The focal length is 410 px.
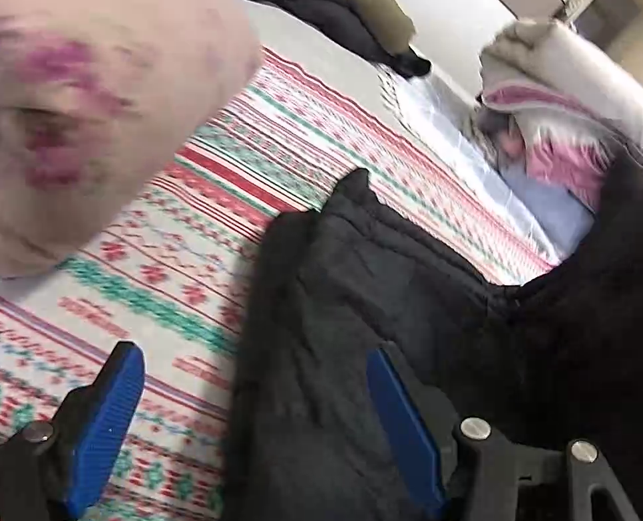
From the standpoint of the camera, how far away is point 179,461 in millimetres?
177

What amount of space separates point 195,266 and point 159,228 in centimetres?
3.4

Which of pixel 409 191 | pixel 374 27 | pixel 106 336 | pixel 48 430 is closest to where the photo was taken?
pixel 48 430

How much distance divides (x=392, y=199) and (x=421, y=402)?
0.398 meters

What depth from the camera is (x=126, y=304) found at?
0.204 meters

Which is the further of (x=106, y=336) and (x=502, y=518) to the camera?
(x=106, y=336)

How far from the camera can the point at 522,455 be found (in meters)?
0.073

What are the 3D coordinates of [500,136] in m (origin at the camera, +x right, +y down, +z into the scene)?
(0.436, -0.288, 0.888)

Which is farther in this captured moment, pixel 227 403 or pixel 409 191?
pixel 409 191

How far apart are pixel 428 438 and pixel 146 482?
14.9 centimetres

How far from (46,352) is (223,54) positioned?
193 millimetres

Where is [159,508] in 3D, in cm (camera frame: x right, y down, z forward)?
(-7.1, 11.8, 15.7)

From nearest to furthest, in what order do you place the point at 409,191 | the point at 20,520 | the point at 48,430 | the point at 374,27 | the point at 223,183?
1. the point at 20,520
2. the point at 48,430
3. the point at 223,183
4. the point at 409,191
5. the point at 374,27

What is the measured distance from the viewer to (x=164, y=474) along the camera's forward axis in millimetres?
169

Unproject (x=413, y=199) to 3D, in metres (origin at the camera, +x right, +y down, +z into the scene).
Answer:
(0.117, -0.076, 0.505)

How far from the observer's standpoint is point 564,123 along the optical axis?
2.697 feet

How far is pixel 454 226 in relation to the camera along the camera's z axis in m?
0.540

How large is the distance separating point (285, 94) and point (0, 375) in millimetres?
414

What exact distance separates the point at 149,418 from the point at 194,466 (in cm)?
3.4

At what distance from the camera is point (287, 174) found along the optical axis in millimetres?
365

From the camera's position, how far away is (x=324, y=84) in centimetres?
53.9

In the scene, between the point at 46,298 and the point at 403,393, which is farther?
the point at 46,298

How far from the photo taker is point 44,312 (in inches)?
6.68
